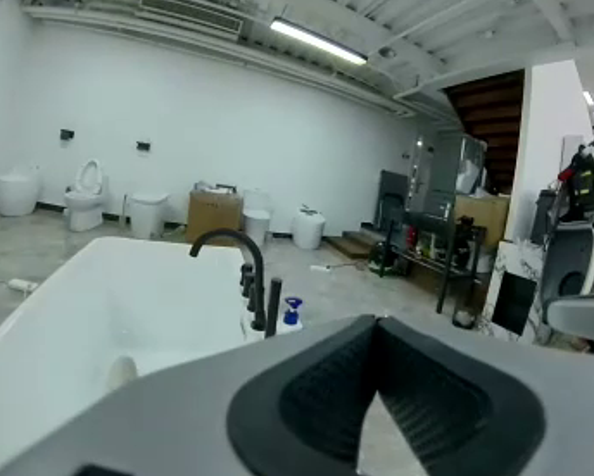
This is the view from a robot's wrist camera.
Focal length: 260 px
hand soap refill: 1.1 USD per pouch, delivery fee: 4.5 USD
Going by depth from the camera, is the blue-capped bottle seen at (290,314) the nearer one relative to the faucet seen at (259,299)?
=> yes
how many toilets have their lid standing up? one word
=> One
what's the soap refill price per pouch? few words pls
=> 1.1 USD per pouch
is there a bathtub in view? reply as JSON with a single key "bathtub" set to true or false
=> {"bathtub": true}
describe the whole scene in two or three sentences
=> A large white-walled room with a row of toilets along the back wall and a white bathtub with a black faucet in the left foreground. A dark metal table with assorted items stands on the right, near some stairs. The black jaws of a gripper fill the bottom of the frame.
